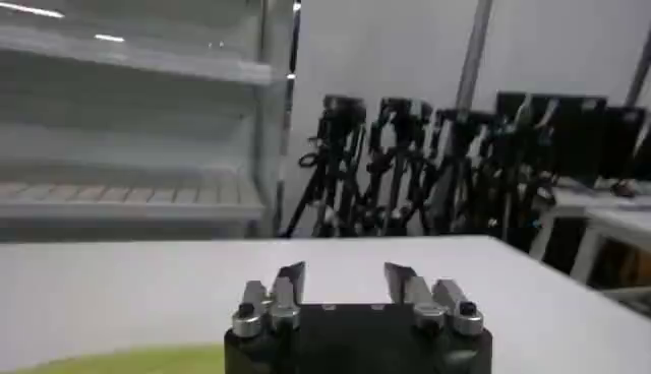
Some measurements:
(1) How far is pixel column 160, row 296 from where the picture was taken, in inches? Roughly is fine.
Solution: Looks like 16 inches.
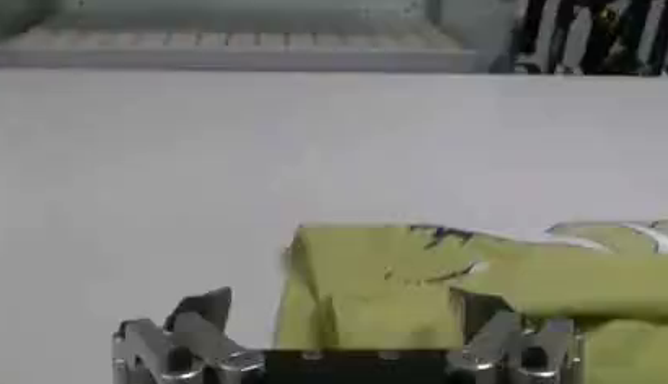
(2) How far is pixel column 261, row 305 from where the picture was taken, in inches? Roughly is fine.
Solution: Looks like 11 inches.
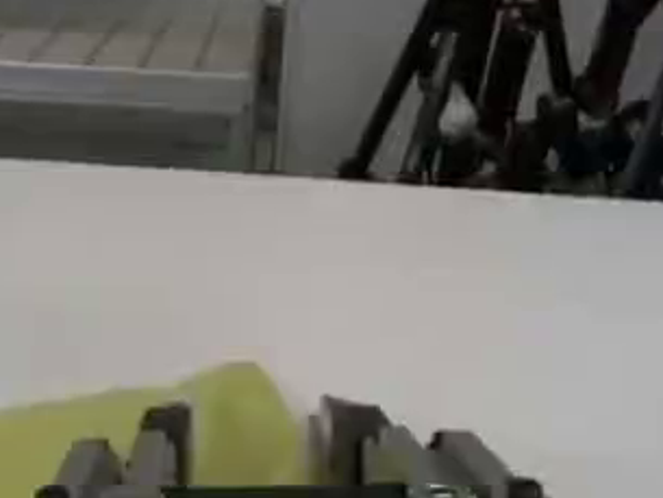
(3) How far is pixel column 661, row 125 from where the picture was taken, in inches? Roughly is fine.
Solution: Looks like 36 inches.
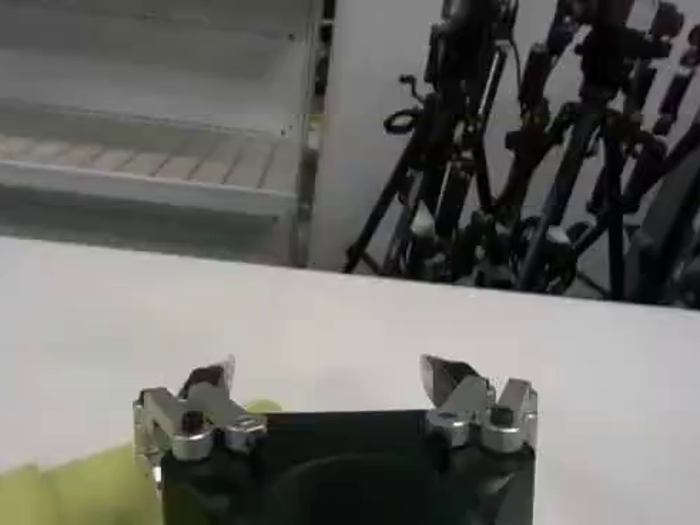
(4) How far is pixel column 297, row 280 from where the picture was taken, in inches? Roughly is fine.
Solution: Looks like 15 inches.
